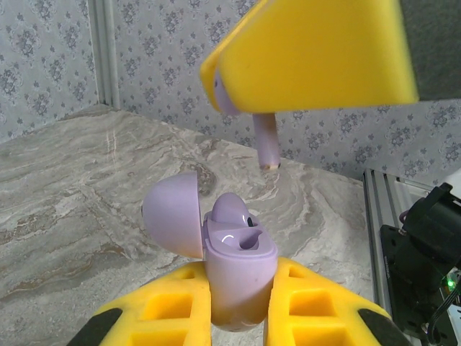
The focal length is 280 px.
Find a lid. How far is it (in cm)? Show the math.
Position in the image: (171, 216)
Opposite edges: (168, 177), (174, 252)
Size in pixels = √((174 − 168)² + (252 − 177)²) = 75 px
Physical size ≈ 2.1 cm
Depth = focal length × physical size / size in pixels = 280 × 2.1 / 75 = 7.8 cm
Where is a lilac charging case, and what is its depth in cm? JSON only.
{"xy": [238, 249], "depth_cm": 8.0}
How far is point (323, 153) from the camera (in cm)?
70.6
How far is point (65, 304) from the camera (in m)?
0.314
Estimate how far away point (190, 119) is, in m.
0.782
